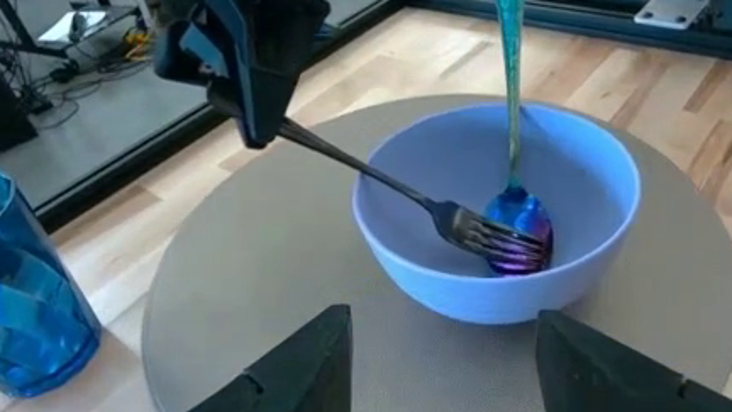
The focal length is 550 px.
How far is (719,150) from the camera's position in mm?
386

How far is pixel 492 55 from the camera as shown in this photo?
1.825 ft

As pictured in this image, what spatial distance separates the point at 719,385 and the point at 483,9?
48.4 centimetres

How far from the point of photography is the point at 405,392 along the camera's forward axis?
28.6cm

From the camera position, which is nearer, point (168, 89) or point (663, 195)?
point (663, 195)

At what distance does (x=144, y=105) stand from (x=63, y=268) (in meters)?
2.43

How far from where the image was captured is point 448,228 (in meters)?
0.31

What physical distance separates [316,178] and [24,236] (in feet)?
0.69

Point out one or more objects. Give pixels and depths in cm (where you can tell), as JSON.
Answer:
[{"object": "dark fork", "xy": [453, 222], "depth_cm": 31.0}, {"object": "teal spoon", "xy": [509, 61]}]

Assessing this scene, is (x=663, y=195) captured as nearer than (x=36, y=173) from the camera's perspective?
Yes

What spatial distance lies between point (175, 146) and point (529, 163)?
0.33m

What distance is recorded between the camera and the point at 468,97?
0.50m

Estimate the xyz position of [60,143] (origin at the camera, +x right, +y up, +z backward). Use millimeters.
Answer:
(-1313, 267, -2454)

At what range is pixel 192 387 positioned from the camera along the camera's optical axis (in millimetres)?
315

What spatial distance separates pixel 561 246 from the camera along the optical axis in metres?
0.32

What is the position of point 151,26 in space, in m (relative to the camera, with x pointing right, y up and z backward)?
(-1.124, 0.944, -3.011)

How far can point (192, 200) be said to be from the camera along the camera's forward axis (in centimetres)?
45.7
